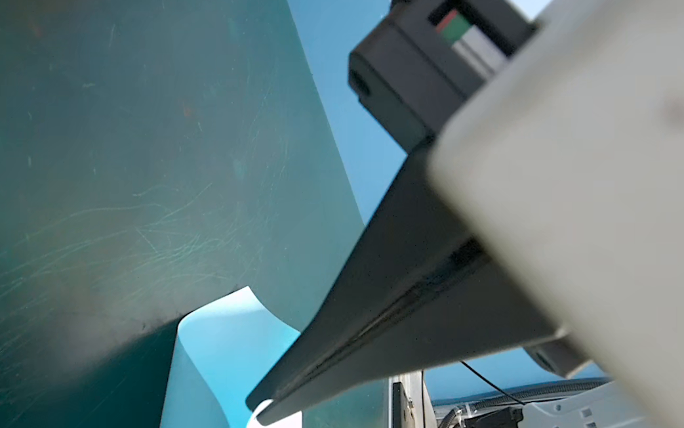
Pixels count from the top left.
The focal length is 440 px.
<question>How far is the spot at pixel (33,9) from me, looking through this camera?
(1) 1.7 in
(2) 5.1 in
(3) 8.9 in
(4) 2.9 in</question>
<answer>(2)</answer>
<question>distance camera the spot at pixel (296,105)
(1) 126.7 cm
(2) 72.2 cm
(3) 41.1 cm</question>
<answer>(3)</answer>
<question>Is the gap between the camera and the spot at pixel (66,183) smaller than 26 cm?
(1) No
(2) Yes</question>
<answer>(2)</answer>
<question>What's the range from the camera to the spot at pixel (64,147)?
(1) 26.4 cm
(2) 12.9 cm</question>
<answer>(2)</answer>
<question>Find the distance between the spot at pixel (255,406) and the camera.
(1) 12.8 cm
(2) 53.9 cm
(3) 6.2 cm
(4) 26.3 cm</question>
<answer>(1)</answer>
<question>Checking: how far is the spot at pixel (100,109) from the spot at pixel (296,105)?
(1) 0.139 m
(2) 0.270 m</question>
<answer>(2)</answer>
